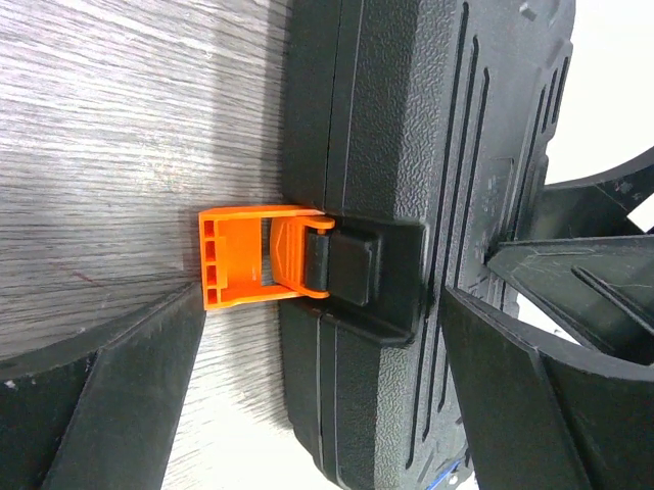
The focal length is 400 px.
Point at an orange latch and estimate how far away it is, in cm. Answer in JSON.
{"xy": [230, 230], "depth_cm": 14.3}
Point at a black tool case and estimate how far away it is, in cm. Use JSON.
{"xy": [423, 102], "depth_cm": 11.7}
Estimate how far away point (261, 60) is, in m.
0.148
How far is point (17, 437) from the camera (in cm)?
6.0
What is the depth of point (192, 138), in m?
0.136
